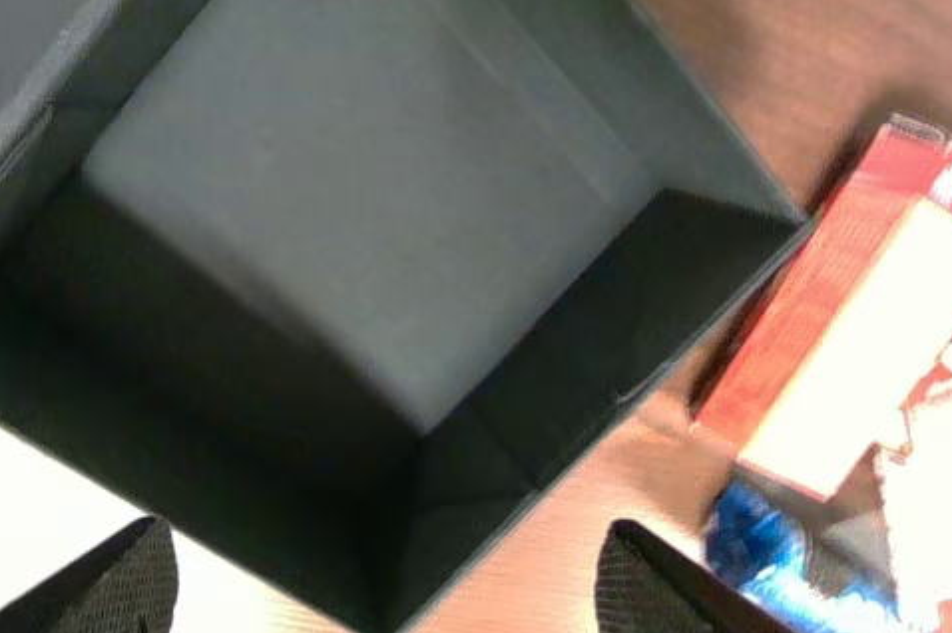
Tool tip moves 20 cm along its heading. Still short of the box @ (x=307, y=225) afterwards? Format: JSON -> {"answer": false}
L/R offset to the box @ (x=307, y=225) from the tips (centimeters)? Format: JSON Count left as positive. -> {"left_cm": 2.8}
